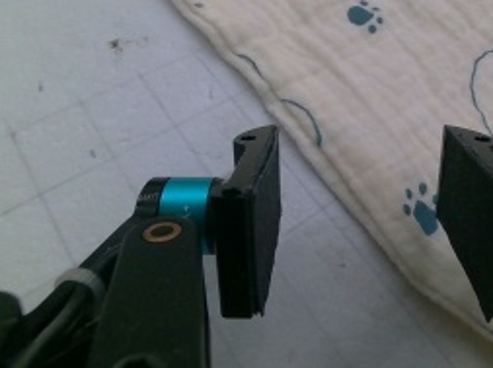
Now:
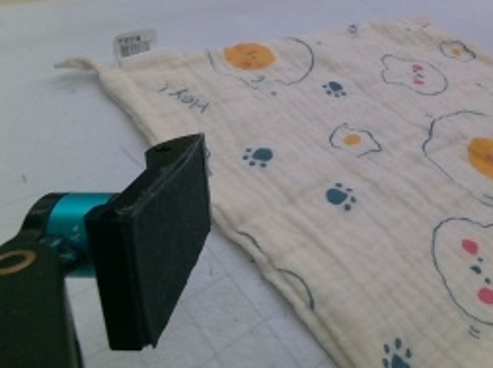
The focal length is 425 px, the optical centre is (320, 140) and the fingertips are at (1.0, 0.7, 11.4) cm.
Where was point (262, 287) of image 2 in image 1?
[266, 115]
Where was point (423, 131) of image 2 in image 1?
out of view
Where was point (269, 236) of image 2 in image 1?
[274, 60]
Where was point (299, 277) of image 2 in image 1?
[305, 109]
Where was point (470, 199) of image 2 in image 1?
out of view
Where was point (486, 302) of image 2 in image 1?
out of view
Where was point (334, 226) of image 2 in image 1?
[354, 51]
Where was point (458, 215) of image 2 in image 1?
out of view
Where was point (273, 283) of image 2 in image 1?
[274, 115]
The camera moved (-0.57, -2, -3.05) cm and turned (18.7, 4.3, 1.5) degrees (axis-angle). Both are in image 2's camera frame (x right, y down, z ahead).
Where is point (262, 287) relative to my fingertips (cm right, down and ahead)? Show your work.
In image 1: (266, 115)
Lens distortion: small
Corrected for the turn = (266, 115) rotated by (-18.7, -4.3, -1.5) degrees = (232, 259)
Parallax in x = 232 - 262 = -30 px
Pixels from centre = 232 - 320 = -88 px
Depth = (focal length × move right - pixels from centre × move ahead) / parallax = (425 × (-0.57) - (-88) × (-3.05)) / (-30) = (-242.25 - 268.4) / (-30) = -510.65 / (-30) = 17.0 cm
Right of the camera = (x - centre x) × depth / focal length = (262 - 320) × 17.0 / 425 = -2.3 cm
Down from the camera = (y - centre y) × depth / focal length = (287 - 140) × 17.0 / 425 = 5.9 cm
From the fingertips = (right, down, depth) - fingertips = (-2.3, 5.9, 17.0) - (1.0, 0.7, 11.4) = (-3.3, 5.2, 5.6) cm
Would the fingertips close on that exact spot? no
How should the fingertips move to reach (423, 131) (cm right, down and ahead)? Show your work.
In image 1: out of view, so can't triangulate
Depth by eye ≈ 26.2 cm
Right of the camera = (x - centre x) × depth / focal length = (423 - 320) × 26.2 / 425 = 6.3 cm
Down from the camera = (y - centre y) × depth / focal length = (131 - 140) × 26.2 / 425 = -0.6 cm
From the fingertips = (right, down, depth) - fingertips = (6.3, -0.6, 26.2) - (1.0, 0.7, 11.4) = (5.3, -1.3, 14.8) cm
Would the fingertips close on that exact spot? no
